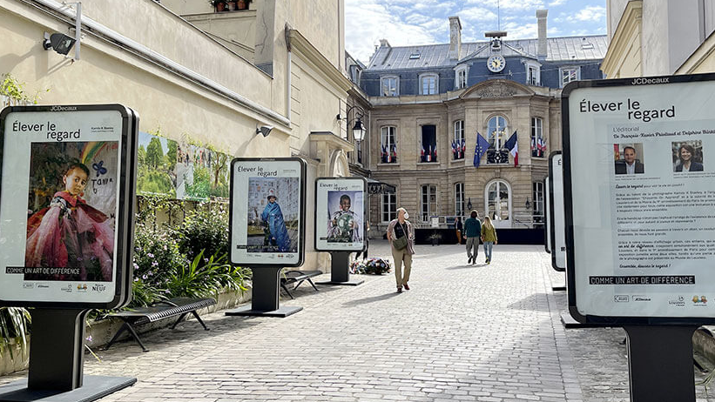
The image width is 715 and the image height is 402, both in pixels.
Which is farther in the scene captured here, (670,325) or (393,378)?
(393,378)

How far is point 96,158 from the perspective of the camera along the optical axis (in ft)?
16.7

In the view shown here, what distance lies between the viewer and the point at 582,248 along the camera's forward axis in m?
3.98

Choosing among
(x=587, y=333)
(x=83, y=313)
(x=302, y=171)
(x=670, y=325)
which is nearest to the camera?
(x=670, y=325)

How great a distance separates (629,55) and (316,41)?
8297 mm

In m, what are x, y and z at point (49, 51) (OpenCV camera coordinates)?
(-3.68, -1.79, 8.06)

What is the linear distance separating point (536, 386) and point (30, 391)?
379 centimetres

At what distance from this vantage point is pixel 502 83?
3916 cm

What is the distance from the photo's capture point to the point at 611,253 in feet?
13.0

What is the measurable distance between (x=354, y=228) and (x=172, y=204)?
4.07 m

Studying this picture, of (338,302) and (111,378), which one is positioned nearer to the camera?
(111,378)

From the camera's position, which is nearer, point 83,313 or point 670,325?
point 670,325

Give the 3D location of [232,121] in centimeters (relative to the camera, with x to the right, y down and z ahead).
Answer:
(-242, -155, 1293)

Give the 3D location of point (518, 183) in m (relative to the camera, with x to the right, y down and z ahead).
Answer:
(9.51, -1.06, 38.69)

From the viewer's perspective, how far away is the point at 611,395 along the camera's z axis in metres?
4.85

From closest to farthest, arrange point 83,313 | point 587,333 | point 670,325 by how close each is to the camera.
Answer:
1. point 670,325
2. point 83,313
3. point 587,333

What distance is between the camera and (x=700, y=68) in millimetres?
10836

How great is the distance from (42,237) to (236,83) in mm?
8431

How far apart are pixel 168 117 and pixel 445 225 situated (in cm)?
2808

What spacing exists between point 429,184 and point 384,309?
32717 millimetres

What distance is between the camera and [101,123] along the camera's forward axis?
510 centimetres

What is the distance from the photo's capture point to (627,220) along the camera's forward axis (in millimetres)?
3945

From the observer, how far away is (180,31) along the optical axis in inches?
437
